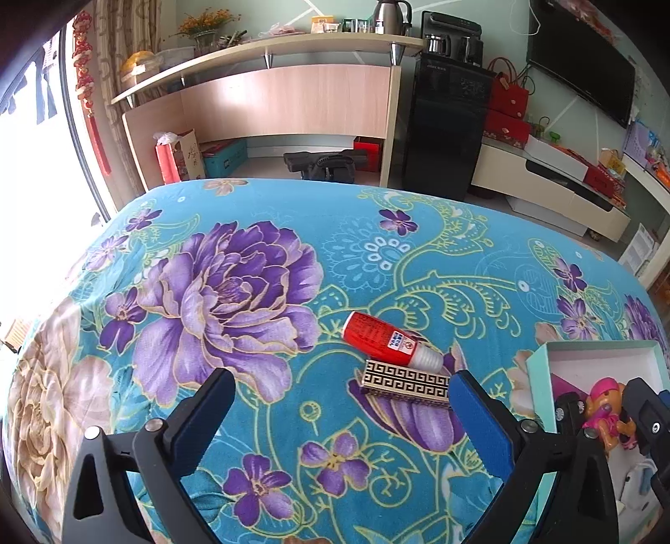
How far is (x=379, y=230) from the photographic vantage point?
265mm

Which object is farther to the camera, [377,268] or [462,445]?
[377,268]

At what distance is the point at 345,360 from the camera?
0.181 m

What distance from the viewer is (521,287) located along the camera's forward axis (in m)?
0.223

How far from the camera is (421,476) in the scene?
0.128m

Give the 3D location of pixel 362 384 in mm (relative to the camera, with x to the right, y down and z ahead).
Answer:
(14, 57, 158)

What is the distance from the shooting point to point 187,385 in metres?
0.159

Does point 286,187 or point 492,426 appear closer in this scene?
point 492,426

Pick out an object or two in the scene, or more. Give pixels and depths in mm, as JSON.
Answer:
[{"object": "blue floral cloth", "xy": [218, 293], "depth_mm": 215}, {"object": "red bottle", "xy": [385, 341], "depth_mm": 172}, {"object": "gold-patterned bar", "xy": [404, 379], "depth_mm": 159}]

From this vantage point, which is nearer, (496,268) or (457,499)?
(457,499)

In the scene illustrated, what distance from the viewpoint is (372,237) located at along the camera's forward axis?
258mm

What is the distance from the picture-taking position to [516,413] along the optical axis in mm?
148

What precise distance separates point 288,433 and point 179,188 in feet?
1.337

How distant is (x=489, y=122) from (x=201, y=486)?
154.2 cm

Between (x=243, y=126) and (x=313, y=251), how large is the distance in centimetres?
137.3

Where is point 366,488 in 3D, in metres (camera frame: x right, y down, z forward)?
(0.016, 0.117, 0.123)

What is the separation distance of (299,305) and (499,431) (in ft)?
0.569

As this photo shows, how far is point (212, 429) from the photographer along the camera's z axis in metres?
0.081
